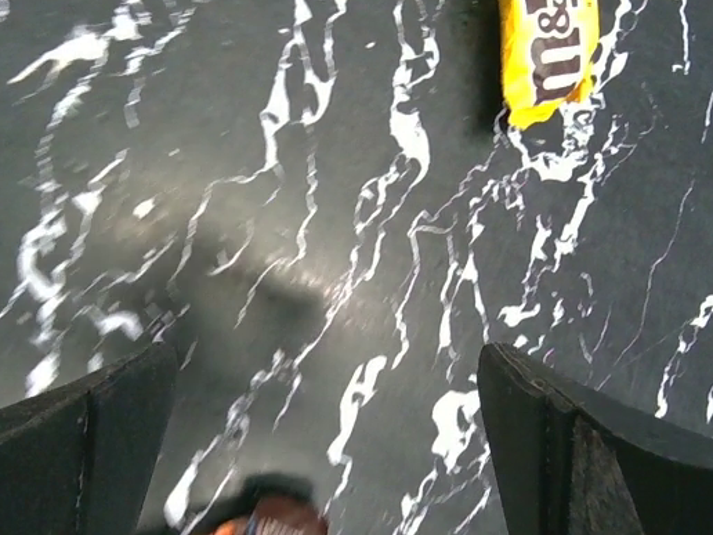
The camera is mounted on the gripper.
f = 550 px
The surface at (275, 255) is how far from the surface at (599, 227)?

17.2 cm

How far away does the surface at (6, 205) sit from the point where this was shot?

20.7 cm

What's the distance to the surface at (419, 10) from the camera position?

25.6 cm

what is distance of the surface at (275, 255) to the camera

23.8 cm

